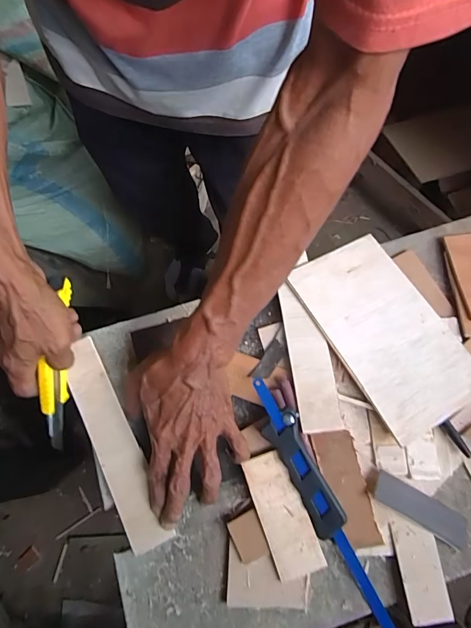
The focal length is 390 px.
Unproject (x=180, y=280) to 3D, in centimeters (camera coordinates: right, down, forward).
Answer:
(-14.5, -8.7, 103.7)

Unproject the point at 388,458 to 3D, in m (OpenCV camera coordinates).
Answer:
(0.154, 0.145, 0.393)

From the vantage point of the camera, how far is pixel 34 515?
0.880 m

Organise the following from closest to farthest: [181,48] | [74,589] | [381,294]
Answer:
[181,48], [381,294], [74,589]

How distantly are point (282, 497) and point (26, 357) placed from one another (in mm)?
267

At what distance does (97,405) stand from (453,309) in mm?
406

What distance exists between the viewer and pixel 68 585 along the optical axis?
32.75 inches

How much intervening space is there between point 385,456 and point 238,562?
17.5cm

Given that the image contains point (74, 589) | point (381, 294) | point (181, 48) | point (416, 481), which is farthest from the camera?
point (74, 589)

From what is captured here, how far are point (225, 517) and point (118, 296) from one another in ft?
2.439

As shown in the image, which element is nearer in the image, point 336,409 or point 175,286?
point 336,409

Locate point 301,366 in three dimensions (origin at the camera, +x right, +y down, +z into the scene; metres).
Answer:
(0.070, 0.056, 0.414)

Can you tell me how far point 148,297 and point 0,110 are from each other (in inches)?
30.99

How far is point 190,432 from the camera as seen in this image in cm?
35.8

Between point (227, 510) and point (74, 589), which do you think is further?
point (74, 589)

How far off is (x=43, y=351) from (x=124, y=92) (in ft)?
0.939

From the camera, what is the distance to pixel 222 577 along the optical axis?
0.371 meters

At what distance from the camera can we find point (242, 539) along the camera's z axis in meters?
0.371

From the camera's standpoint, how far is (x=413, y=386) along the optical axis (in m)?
0.405

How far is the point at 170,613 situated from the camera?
36.1cm

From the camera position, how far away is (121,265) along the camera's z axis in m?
1.046

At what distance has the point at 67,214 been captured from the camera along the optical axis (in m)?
0.916

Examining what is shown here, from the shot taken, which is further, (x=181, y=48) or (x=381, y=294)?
(x=381, y=294)
